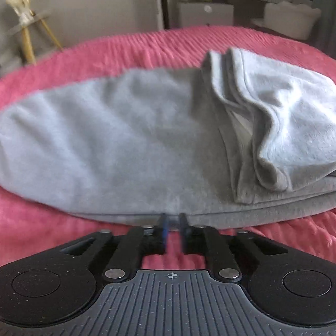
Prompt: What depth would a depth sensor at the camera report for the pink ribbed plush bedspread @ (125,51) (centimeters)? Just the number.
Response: 38.2

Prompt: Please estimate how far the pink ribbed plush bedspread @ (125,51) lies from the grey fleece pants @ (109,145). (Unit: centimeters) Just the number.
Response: 30.2

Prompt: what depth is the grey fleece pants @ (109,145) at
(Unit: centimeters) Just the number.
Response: 20.3

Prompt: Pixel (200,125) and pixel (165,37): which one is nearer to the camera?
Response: pixel (200,125)

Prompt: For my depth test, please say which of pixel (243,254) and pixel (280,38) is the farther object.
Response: pixel (280,38)

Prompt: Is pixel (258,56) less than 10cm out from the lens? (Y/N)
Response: N.

